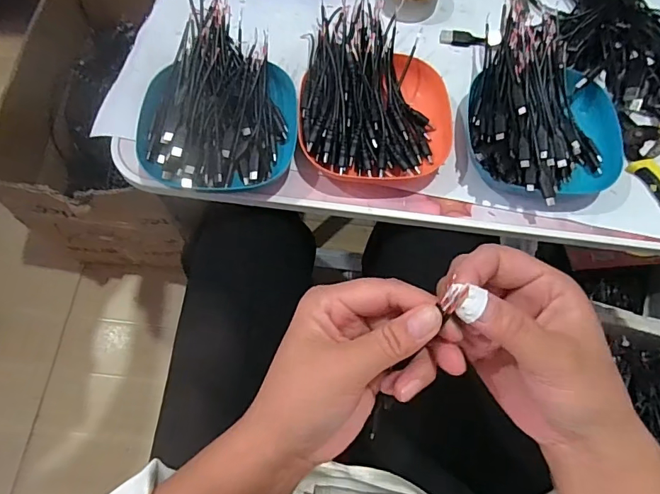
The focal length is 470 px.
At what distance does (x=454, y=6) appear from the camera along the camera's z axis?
0.517m

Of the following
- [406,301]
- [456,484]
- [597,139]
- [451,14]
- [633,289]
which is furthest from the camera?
[633,289]

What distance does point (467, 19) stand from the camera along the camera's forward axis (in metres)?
0.508

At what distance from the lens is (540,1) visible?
1.696ft

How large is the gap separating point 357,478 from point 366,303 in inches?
8.77

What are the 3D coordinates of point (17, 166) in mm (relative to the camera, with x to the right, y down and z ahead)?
(-480, -124, 720)

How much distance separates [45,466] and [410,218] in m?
0.755

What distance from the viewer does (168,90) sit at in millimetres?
425

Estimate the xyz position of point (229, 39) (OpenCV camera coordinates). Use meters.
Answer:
(-0.094, -0.195, 0.433)

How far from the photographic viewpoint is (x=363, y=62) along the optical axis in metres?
0.430

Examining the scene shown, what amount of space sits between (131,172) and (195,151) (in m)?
0.070

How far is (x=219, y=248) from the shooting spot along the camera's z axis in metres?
0.454

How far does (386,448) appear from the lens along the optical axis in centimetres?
42.8

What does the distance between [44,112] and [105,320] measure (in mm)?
385

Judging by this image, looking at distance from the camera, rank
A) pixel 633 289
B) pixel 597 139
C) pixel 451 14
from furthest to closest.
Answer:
1. pixel 633 289
2. pixel 451 14
3. pixel 597 139

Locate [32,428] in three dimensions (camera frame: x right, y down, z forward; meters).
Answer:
(-0.514, 0.313, 0.827)

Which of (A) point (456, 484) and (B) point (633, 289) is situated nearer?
(A) point (456, 484)

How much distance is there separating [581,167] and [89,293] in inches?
33.40

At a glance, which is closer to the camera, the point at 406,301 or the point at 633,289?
the point at 406,301

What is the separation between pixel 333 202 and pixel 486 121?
154 millimetres

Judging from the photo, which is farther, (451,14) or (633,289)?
(633,289)

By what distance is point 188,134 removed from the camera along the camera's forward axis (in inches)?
16.00

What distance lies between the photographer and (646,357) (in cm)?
60.4
